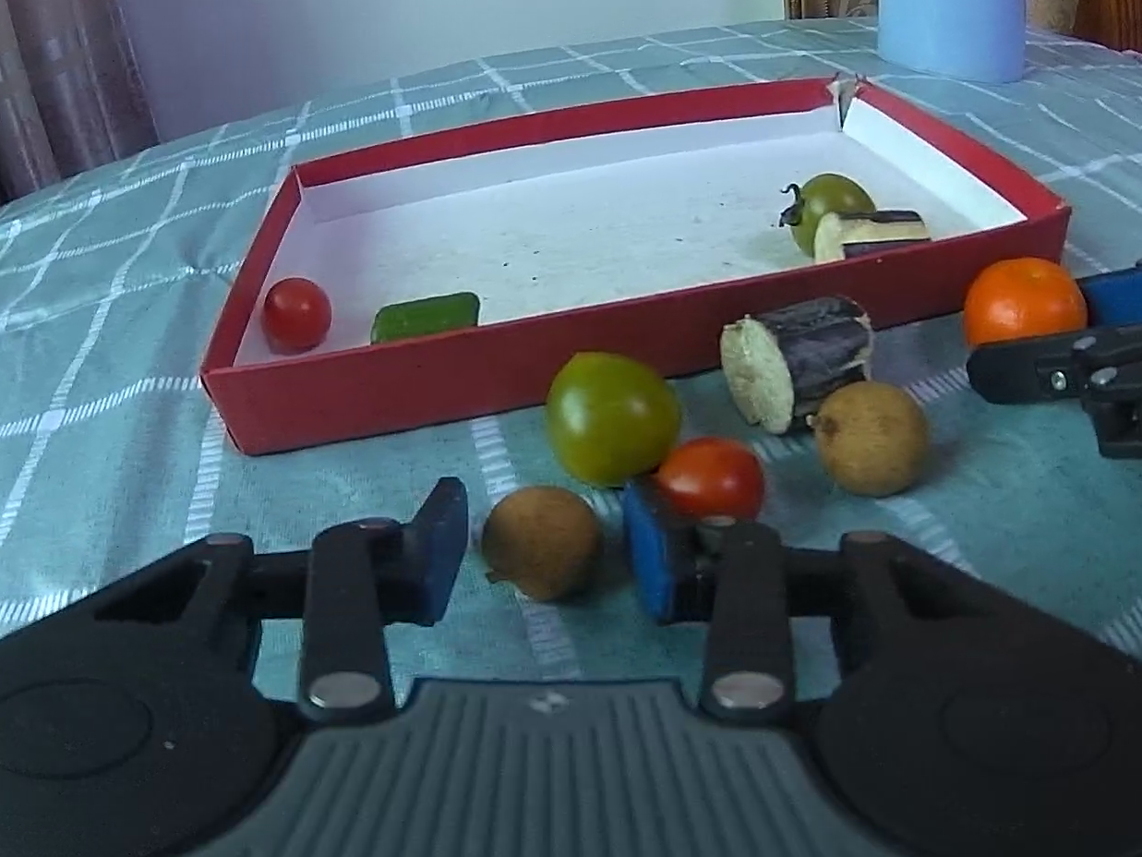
From the red cherry tomato near [710, 476] to the eggplant chunk near [799, 360] it is 4.2 centimetres.
The range from the camera to the eggplant chunk is 16.8 centimetres.
The Euclidean distance from the green tomato near [610, 418] to the small brown longan near [541, 541] measures 3.9 centimetres.
A grasp on the small brown longan requires a jaw opening of about 2.7 centimetres.
In this image, the depth of the red cherry tomato near [710, 476] is roughly 14.9 centimetres.
